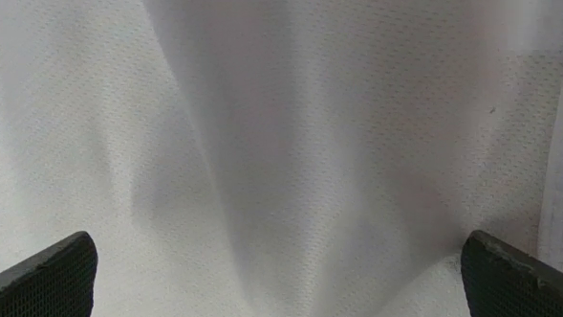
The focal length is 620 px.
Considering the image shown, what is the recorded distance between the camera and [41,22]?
0.483ft

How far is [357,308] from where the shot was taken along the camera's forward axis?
0.168 metres

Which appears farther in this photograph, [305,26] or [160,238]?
[160,238]

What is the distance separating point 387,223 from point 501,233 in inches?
1.07

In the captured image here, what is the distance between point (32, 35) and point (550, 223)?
0.432 ft

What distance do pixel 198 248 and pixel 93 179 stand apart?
34mm

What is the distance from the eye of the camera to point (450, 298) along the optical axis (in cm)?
16.0

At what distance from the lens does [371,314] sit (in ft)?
0.551

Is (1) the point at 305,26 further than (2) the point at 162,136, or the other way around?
(2) the point at 162,136

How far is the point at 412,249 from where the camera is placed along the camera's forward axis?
156 millimetres

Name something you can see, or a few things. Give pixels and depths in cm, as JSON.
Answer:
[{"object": "white cloth", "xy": [184, 42], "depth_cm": 14.2}]

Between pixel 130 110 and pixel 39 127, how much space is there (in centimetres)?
2.8

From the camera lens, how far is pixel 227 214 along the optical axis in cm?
16.2

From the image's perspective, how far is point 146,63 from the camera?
14.6 centimetres

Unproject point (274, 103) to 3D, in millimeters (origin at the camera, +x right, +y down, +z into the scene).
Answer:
(-2, -13, 144)

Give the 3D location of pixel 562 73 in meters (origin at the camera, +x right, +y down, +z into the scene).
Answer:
(0.058, -0.018, 0.128)

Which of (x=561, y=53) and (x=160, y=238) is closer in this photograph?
(x=561, y=53)

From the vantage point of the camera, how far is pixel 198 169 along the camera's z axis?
15.7cm
